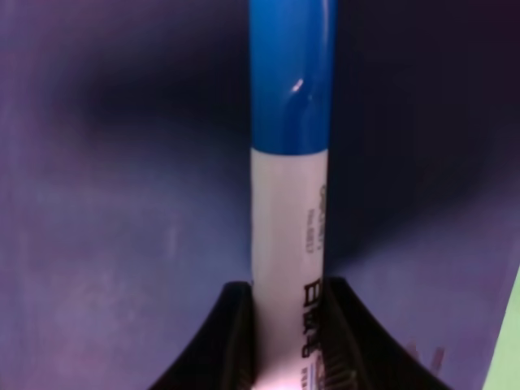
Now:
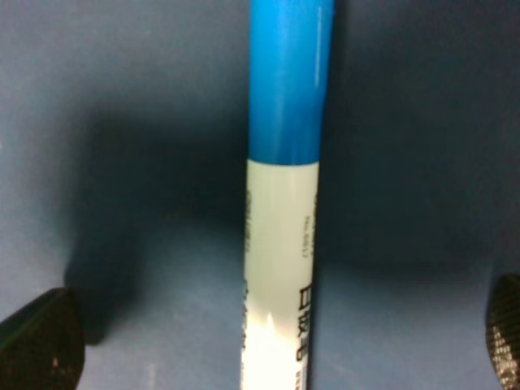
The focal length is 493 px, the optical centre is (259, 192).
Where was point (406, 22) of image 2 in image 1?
out of view
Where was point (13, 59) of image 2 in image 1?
out of view
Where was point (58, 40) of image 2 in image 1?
out of view
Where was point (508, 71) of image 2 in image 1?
out of view
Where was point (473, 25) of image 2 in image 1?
out of view
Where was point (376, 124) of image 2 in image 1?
out of view
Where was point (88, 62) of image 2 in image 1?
out of view
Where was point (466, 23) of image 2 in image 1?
out of view
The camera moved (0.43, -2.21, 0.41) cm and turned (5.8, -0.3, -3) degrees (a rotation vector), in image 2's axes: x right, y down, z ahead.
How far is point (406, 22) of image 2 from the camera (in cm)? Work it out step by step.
Same point in image 1: out of view, so can't triangulate
Estimated depth: about 11.0 cm
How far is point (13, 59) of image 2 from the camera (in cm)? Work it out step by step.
Same point in image 1: out of view, so can't triangulate
Estimated depth: about 11.4 cm
